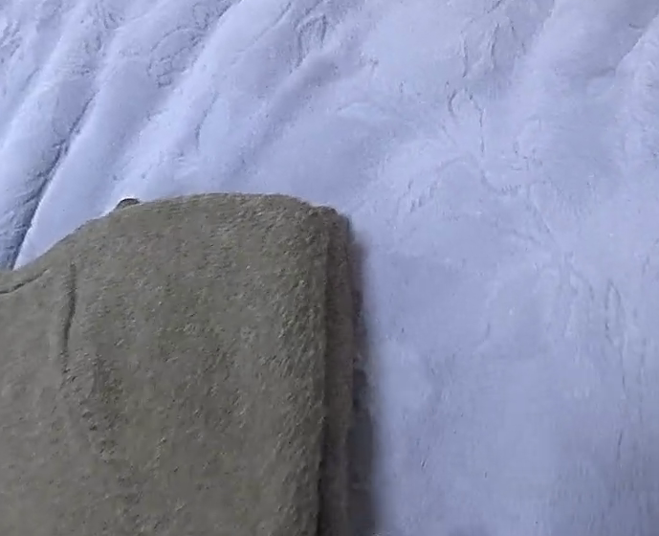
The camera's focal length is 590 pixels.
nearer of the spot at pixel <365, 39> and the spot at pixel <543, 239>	the spot at pixel <543, 239>
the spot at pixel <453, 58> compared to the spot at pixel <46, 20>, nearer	the spot at pixel <453, 58>
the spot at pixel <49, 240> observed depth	24.8 centimeters
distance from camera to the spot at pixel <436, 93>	17.6 centimeters
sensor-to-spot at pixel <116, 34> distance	26.1 centimeters
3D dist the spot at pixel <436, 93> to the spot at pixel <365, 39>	3.7 centimeters
